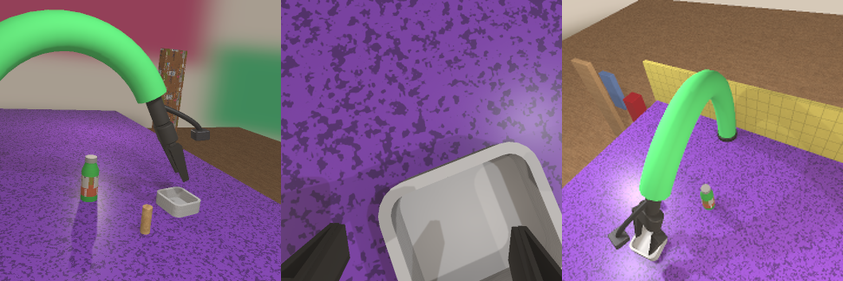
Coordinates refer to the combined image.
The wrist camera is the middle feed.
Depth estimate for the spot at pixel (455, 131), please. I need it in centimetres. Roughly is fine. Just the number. 18
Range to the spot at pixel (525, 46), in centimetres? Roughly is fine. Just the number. 18
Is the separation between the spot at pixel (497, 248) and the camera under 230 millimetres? yes
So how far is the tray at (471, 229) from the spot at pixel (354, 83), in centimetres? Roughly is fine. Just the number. 13
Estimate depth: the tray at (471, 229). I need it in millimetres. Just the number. 172
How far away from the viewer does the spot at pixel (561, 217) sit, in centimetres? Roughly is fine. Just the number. 14
